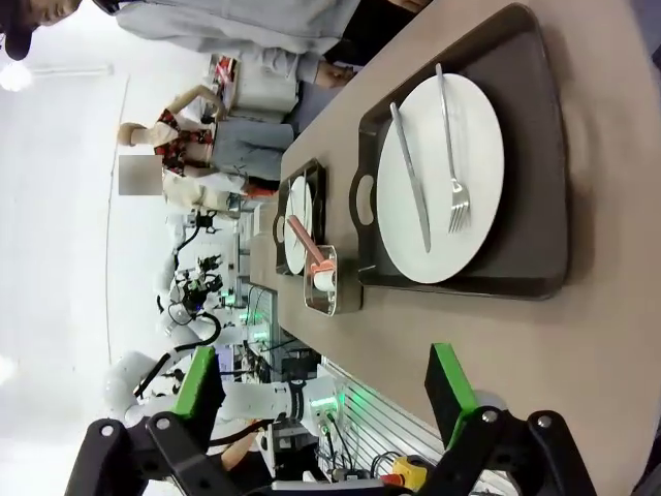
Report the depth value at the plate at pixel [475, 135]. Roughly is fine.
38 cm.
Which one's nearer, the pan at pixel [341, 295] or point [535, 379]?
Point [535, 379].
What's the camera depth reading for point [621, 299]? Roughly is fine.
23 cm.
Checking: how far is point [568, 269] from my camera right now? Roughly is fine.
28 cm.
